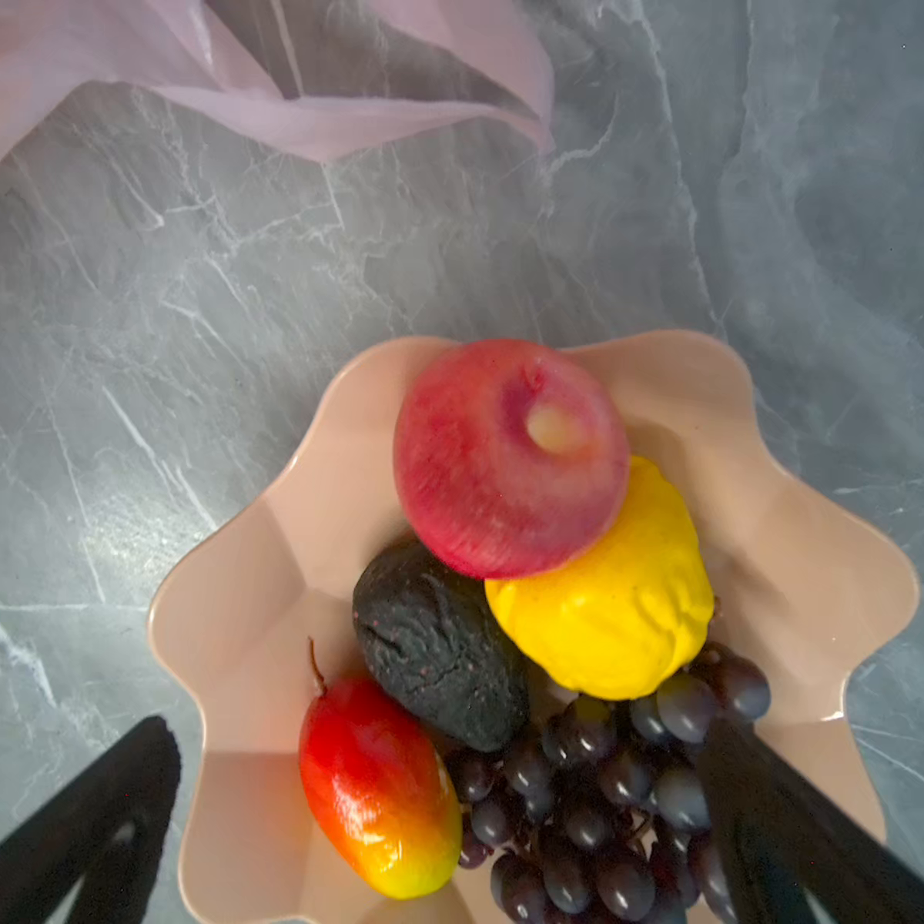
sideways offset of the yellow fruit at column 604, row 591 from fingertips:
4.6 cm right
sideways offset of the red-yellow mango at column 375, row 788 from fingertips:
2.1 cm left
sideways offset of the red apple at column 511, row 464 from fingertips:
1.7 cm right
sideways offset of the dark avocado at column 436, row 647 from fingertips:
0.1 cm left
sideways offset of the peach scalloped bowl at column 252, row 609 from fingertips:
6.5 cm left
sideways offset of the loose bag handle at column 363, row 112 from fingertips:
2.8 cm left
remaining stroke from fingertips to the peach scalloped bowl at column 252, row 609:
7.6 cm
